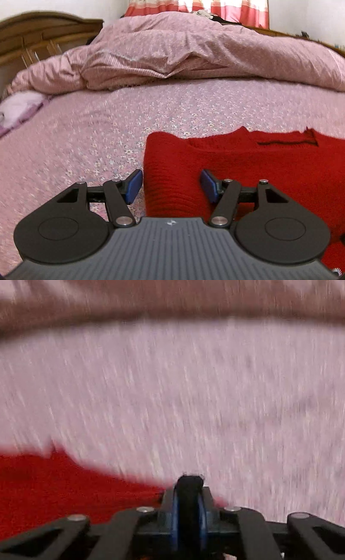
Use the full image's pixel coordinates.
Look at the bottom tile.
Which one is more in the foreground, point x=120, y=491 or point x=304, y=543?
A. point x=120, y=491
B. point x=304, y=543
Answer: B.
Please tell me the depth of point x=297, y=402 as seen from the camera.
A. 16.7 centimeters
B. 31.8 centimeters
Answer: B.
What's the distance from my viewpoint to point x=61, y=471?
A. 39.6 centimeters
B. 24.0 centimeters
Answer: B.
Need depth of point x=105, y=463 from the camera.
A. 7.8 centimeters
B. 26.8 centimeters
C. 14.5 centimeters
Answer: B.
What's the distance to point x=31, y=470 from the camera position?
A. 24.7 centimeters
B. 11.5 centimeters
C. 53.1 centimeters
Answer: A.
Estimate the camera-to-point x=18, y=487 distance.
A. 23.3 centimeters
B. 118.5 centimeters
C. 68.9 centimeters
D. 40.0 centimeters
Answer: A.
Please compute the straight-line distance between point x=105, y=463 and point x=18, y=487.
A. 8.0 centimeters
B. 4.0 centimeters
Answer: A.
